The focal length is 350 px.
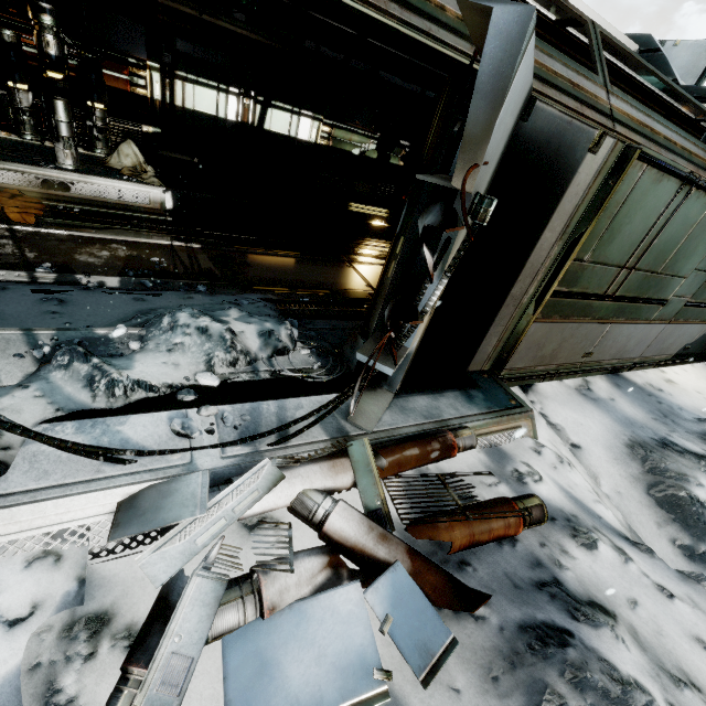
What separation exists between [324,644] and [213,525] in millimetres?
890

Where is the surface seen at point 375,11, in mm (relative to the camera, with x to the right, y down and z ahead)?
(131, -1978, 2045)

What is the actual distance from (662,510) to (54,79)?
36.1 feet

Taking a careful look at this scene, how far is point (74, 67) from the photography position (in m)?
7.18

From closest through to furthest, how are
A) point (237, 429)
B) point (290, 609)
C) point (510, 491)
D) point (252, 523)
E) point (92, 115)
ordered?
1. point (290, 609)
2. point (252, 523)
3. point (237, 429)
4. point (510, 491)
5. point (92, 115)

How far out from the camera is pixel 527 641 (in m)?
2.18

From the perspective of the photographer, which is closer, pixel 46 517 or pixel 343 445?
pixel 46 517

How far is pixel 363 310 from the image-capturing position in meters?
6.16

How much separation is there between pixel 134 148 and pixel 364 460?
8705mm

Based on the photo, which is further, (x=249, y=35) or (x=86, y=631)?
(x=249, y=35)

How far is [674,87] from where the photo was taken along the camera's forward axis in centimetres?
438

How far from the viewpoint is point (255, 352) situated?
3.57 m

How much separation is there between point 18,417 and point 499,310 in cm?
431

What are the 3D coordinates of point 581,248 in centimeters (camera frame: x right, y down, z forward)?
(240, -109, 370)

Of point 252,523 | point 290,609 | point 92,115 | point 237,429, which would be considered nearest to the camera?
point 290,609

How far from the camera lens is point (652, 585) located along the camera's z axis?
266 cm

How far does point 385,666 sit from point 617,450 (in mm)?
4051

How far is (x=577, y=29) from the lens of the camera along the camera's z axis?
4910mm

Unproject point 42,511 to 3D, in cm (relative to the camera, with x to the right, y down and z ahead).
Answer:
(-177, 90, 201)

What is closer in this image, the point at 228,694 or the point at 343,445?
the point at 228,694

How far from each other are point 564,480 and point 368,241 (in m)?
7.76

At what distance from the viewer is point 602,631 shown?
218cm

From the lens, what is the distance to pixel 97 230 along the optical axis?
5.90 metres
